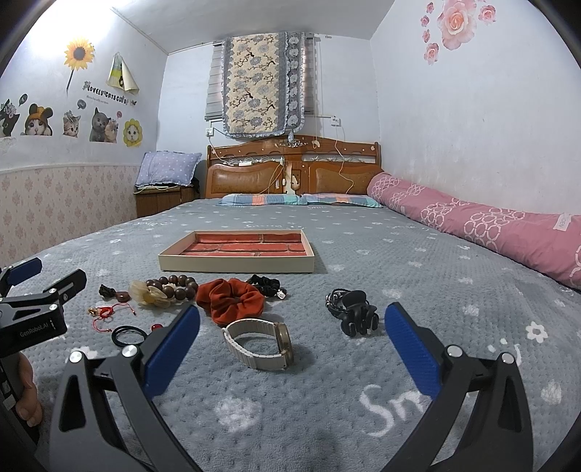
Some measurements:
The orange scrunchie at (230,300) sits 27.5 cm from the camera.
Subtracting the depth of the white-strap watch at (260,343) from that of the pink rolled quilt at (483,227) gives 34.2 cm.
As the crow flies, the surface at (132,279) to the pink rolled quilt at (483,227) is 102.8 cm.
Of the surface at (248,180) and the surface at (318,350), the more remote from the camera is the surface at (248,180).
The camera is separated from the surface at (348,60) by 187.3 cm.
Along the camera's viewing axis, the surface at (132,279) is 36.6 cm out.
